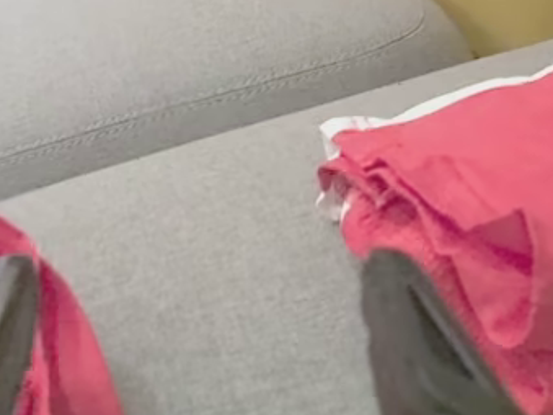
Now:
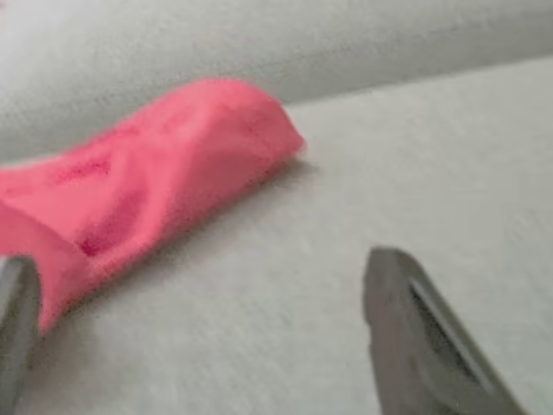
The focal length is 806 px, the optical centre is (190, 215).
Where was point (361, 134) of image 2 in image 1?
[103, 202]
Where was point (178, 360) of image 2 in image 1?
out of view
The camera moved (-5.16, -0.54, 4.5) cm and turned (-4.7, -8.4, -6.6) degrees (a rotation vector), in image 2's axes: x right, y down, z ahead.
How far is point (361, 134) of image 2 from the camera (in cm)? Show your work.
Same point in image 1: (103, 202)
Lens distortion: small
Without the rotation = (103, 202) rotated by (4.7, 8.4, 6.6) degrees = (227, 133)
Parallax in x = 227 − 361 = -134 px
Pixels from centre = 227 − 190 = 37 px
Depth = (focal length × move right − pixels from centre × move ahead) ÷ parallax = (806 × (-5.16) − 37 × 4.5) ÷ (-134) = (-4158.96 − 166.5) ÷ (-134) = -4325.46 ÷ (-134) = 32.3 cm
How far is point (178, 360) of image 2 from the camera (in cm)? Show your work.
Same point in image 1: out of view, so can't triangulate
Depth by eye ≈ 22.3 cm
